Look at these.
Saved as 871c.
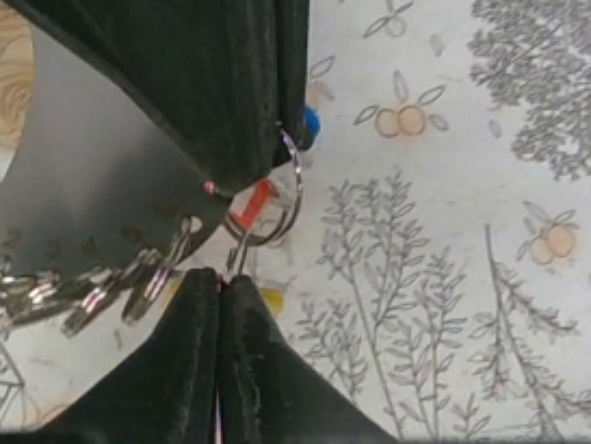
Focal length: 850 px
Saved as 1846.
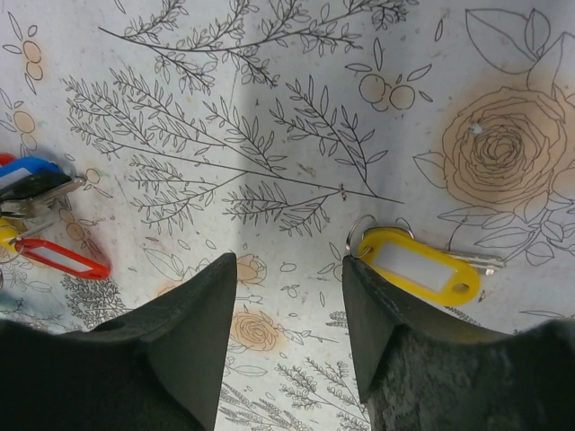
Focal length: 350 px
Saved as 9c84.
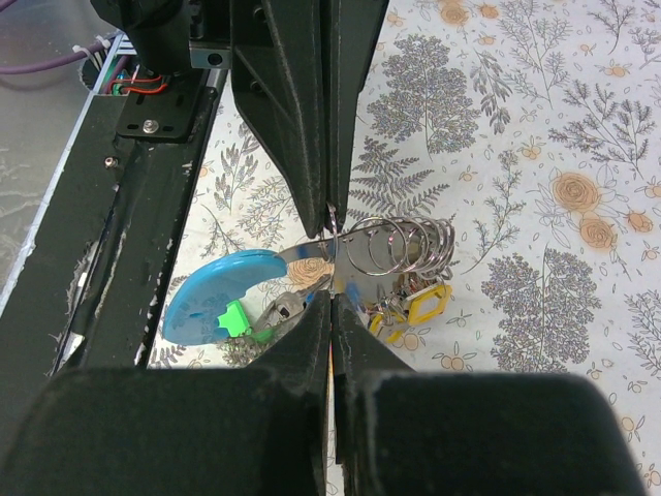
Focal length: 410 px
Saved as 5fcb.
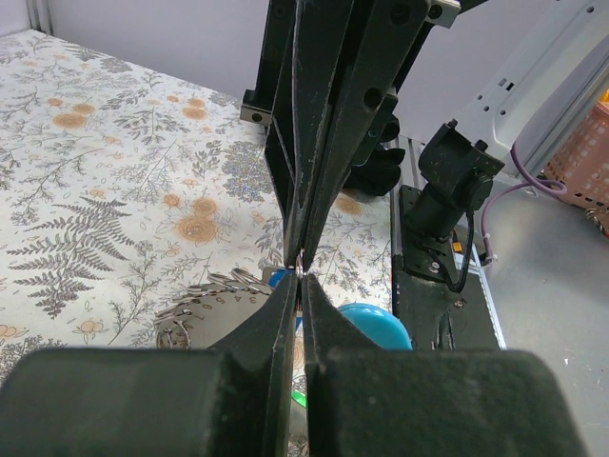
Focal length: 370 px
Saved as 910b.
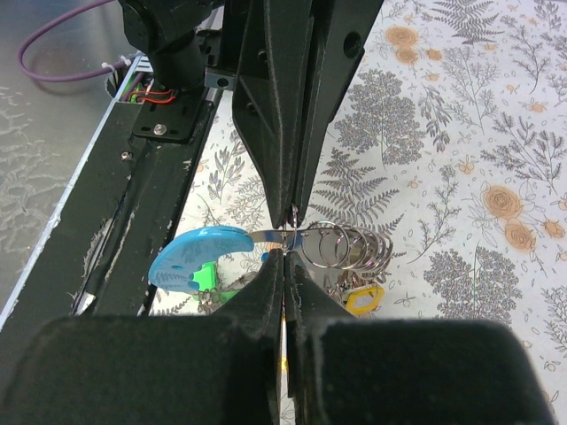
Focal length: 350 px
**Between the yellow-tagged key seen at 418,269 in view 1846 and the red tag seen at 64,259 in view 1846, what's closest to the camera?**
yellow-tagged key

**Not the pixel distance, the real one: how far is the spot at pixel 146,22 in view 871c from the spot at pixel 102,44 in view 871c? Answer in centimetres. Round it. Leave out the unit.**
1

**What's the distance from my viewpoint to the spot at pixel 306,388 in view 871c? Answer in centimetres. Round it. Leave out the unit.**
10

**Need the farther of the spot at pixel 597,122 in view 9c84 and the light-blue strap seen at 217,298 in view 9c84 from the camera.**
spot at pixel 597,122 in view 9c84

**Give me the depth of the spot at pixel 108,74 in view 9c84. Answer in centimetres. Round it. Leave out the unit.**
42

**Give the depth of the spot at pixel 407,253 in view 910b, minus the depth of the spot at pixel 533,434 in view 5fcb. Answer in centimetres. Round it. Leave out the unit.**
31

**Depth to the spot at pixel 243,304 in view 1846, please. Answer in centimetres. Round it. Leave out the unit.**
18

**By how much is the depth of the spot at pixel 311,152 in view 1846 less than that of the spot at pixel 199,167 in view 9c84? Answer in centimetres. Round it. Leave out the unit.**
24

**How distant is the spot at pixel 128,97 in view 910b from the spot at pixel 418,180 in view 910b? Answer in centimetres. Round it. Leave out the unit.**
37

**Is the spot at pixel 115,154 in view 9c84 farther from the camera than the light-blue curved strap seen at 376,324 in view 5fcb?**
yes

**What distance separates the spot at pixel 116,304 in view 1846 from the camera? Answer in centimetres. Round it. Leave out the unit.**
21

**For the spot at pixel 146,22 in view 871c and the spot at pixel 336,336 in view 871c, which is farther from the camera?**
spot at pixel 336,336 in view 871c

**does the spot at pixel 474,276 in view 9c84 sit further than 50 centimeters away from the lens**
no

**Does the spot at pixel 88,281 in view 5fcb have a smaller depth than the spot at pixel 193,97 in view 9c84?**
yes

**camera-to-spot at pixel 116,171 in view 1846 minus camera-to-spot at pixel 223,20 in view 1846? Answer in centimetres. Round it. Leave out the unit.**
4

